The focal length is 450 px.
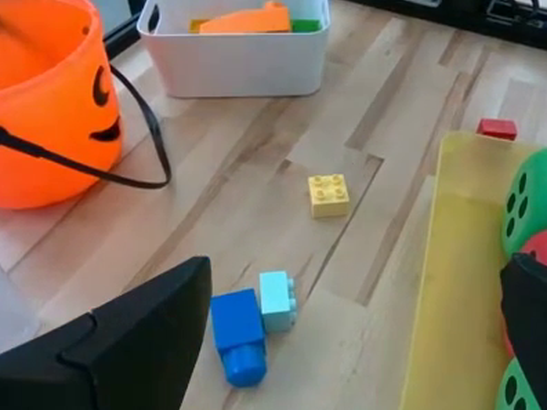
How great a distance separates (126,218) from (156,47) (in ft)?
0.582

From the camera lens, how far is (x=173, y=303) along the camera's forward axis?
0.086 meters

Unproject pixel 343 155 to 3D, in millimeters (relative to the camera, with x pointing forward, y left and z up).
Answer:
(442, -70, 50)

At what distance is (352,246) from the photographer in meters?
0.374

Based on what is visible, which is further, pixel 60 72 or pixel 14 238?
pixel 14 238

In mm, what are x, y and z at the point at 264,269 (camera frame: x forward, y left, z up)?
(366, 6, -52)

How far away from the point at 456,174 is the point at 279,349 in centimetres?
21.9

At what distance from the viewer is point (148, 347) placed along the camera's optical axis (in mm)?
77

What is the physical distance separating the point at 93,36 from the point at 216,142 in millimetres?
154

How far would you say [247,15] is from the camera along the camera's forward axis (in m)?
0.481

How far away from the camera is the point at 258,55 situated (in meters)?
0.459

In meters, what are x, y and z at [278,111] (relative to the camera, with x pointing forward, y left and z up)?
(0.490, -0.006, 0.103)

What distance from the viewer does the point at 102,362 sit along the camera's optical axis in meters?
0.065

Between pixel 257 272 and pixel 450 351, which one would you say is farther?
pixel 257 272

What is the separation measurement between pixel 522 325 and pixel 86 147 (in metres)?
0.363

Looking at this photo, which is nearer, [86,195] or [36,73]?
[86,195]

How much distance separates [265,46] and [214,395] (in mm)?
323

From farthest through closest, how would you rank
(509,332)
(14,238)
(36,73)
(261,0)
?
(261,0) > (36,73) > (14,238) > (509,332)

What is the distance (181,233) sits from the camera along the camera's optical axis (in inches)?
15.46

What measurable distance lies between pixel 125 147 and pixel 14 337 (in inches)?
8.03

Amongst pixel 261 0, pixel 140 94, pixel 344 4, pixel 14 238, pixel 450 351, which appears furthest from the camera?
pixel 344 4

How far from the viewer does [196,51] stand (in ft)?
1.497

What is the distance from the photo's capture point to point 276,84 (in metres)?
0.491
